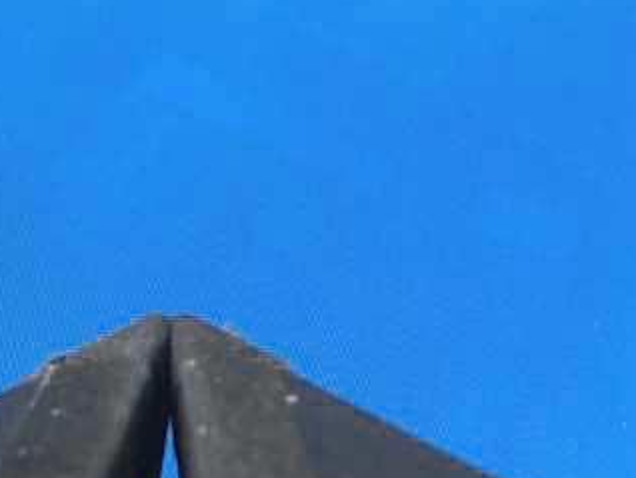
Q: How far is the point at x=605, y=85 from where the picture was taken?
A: 34.3 centimetres.
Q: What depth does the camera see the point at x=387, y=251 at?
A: 29.9 centimetres.
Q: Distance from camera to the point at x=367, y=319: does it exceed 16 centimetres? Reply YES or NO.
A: YES.
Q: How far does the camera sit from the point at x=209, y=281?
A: 28.5 centimetres.
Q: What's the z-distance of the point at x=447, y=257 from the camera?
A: 30.1 centimetres.
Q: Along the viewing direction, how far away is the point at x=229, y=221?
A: 29.5 centimetres.
